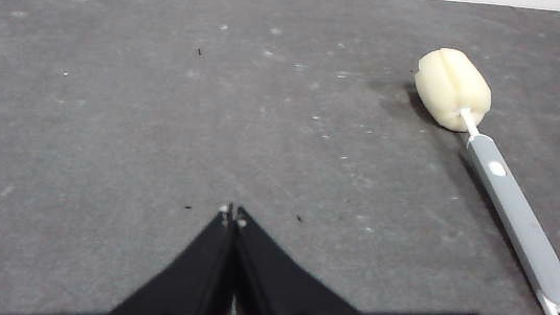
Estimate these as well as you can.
<question>Work out how far left or right the handle is from the claw. Report lengths in inches.</question>
<answer>7.1 right</answer>
<question>gripper cam: up or down to line up with the handle?</question>
<answer>down</answer>
<question>How distant is the sponge from the gripper fingertips in inches? Digits only.</question>
<answer>13.4</answer>
